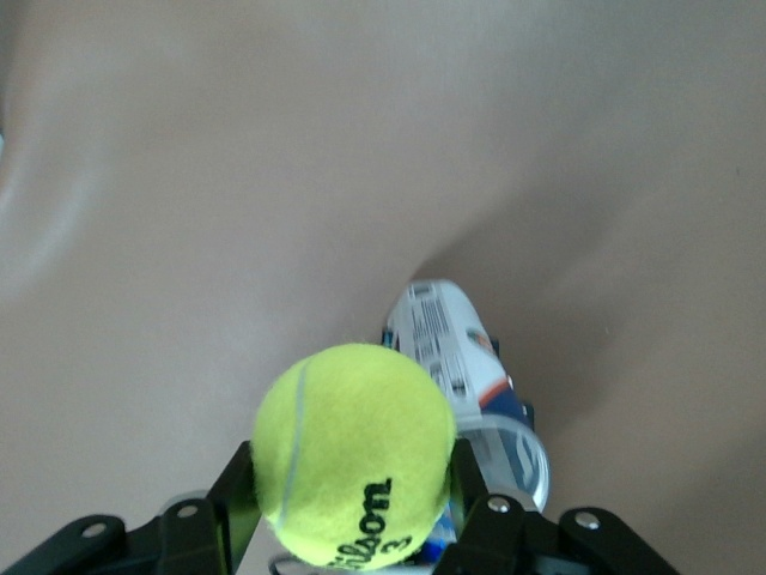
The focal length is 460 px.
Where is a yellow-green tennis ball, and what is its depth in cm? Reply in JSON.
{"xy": [354, 431], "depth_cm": 12.3}
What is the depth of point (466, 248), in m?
0.397
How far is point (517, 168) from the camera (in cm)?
37.3
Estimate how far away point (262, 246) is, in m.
0.406
